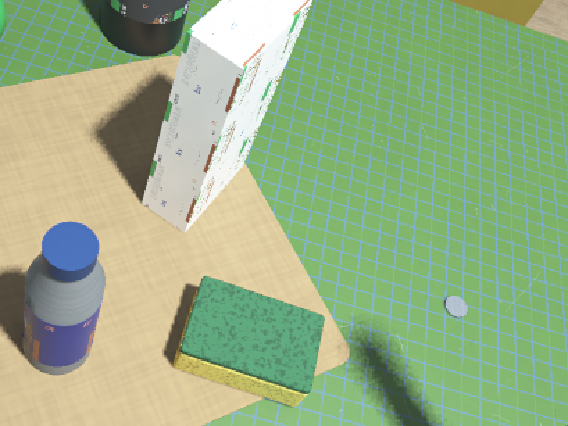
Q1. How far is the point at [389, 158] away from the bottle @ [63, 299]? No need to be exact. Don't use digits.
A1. thirty-six centimetres

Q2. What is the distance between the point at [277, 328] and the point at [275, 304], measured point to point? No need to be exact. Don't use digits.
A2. two centimetres

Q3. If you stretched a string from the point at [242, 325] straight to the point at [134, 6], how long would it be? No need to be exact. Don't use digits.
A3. twenty-eight centimetres

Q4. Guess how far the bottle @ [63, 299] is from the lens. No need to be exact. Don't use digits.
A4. forty-two centimetres

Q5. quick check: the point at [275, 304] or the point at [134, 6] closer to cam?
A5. the point at [275, 304]

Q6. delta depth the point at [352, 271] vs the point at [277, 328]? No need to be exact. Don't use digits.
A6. nine centimetres

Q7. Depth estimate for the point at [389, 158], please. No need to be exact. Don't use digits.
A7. sixty-nine centimetres

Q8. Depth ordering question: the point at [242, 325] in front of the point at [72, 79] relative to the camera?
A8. yes

